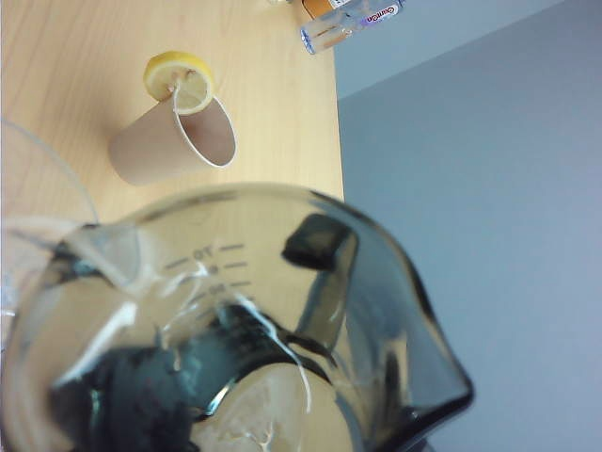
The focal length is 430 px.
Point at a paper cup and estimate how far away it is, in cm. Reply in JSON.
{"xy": [164, 145], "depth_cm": 35.0}
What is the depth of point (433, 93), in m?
2.44
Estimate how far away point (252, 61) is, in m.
0.68
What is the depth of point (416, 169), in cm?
223.3
